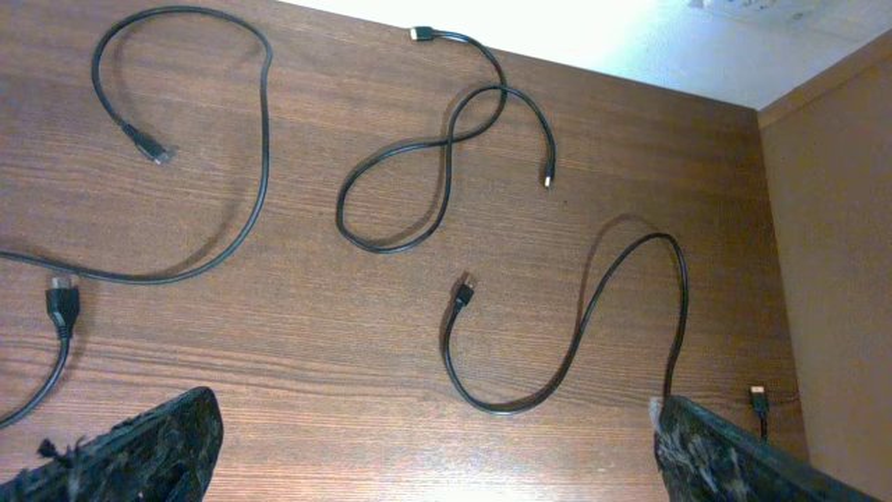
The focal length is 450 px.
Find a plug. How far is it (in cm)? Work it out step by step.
Location: (63, 294)
Endpoints: (62, 276), (62, 338)
Size in the image = 338 - 276 = 62 px
Real size ≈ 5.3 cm
Depth = focal length × real size / size in the image = 450 × 5.3 / 62 = 38.5 cm
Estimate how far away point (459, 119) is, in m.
0.526
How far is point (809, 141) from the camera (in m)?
0.588
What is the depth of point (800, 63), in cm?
56.6
